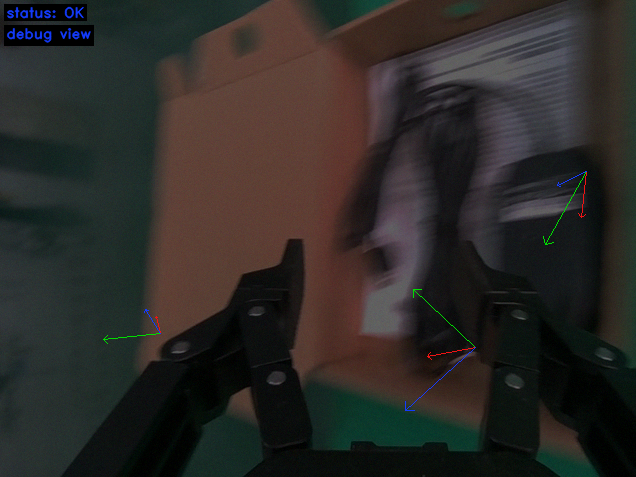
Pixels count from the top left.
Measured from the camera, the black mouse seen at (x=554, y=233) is 0.21 m away.
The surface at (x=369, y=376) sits 0.29 m from the camera.
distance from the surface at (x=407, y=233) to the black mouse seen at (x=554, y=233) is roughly 0.10 m
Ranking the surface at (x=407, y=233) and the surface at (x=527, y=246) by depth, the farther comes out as the surface at (x=407, y=233).
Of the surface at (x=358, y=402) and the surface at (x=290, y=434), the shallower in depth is the surface at (x=290, y=434).
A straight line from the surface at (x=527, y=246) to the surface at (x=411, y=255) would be 0.08 m long.
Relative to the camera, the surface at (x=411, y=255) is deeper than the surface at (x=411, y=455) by 0.22 m.
